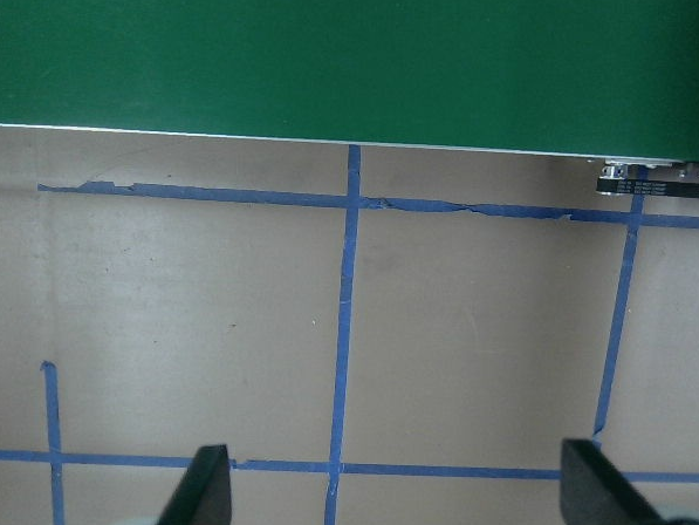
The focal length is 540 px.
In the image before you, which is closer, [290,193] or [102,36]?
[102,36]

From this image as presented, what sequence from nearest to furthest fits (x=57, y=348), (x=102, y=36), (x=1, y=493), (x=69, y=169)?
(x=102, y=36) < (x=69, y=169) < (x=57, y=348) < (x=1, y=493)

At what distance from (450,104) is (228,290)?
234 millimetres

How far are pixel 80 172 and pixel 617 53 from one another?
15.96 inches

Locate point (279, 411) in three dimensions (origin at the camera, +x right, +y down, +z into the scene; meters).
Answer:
(-0.063, 0.134, 0.488)

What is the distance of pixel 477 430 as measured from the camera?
19.67 inches

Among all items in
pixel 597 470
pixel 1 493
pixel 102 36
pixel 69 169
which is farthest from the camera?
pixel 1 493

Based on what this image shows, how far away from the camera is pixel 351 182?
44.3 cm

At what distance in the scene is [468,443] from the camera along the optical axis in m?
0.503

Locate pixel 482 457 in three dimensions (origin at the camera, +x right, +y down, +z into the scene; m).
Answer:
(0.124, 0.181, 0.506)

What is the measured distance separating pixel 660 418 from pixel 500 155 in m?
0.293

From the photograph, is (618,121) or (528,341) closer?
(618,121)

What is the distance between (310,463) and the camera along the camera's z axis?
0.501 m

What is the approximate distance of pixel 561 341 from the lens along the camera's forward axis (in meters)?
0.483

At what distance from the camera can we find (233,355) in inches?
18.67

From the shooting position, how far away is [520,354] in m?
0.484

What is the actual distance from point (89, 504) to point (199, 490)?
0.468 metres

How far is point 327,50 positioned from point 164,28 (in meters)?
0.104

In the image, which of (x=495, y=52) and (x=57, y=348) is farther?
(x=57, y=348)

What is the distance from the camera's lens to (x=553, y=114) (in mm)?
364

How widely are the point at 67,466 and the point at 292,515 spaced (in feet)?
0.688

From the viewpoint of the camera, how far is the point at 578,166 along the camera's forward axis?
1.467 feet

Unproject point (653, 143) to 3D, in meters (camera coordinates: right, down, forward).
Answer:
(0.208, -0.081, 0.370)
